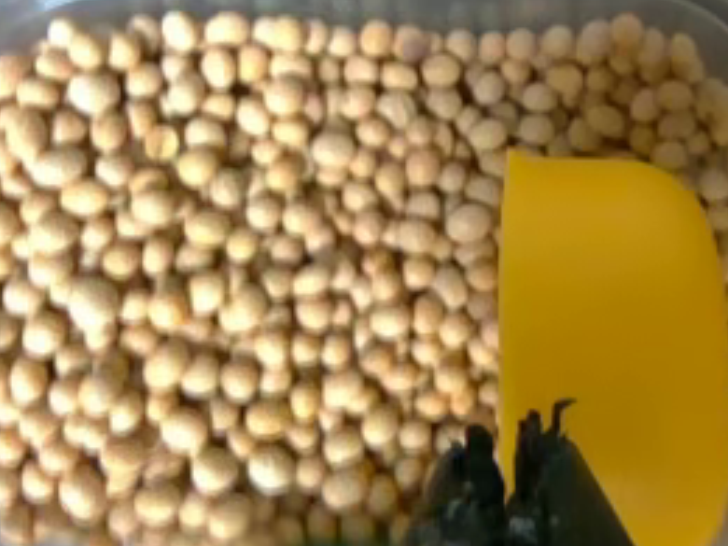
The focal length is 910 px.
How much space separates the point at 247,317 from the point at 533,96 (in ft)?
0.202

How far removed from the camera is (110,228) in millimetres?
160

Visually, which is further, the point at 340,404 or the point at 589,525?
the point at 340,404

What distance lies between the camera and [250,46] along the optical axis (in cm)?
16.0

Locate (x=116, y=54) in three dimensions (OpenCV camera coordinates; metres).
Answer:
(-0.041, -0.037, 0.158)

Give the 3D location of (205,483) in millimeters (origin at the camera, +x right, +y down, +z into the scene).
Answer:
(-25, 34, 157)

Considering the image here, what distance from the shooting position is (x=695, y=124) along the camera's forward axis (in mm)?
149

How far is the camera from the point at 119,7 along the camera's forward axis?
15.4 cm

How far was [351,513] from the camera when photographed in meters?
0.157

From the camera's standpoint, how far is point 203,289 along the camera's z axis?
15.9 centimetres

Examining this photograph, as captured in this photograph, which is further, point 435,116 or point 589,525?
point 435,116

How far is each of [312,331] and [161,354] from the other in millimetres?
25

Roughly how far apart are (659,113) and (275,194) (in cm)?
6.7

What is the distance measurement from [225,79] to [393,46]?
30 millimetres

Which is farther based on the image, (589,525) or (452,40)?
(452,40)

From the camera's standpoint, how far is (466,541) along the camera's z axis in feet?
0.260

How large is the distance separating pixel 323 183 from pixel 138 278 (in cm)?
3.5

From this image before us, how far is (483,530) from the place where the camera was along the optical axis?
0.267 ft

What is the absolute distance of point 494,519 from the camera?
83 mm

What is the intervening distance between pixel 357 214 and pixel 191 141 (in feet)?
0.103

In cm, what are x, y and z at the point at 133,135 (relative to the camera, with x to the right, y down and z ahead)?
(-3.9, -2.4, 16.1)
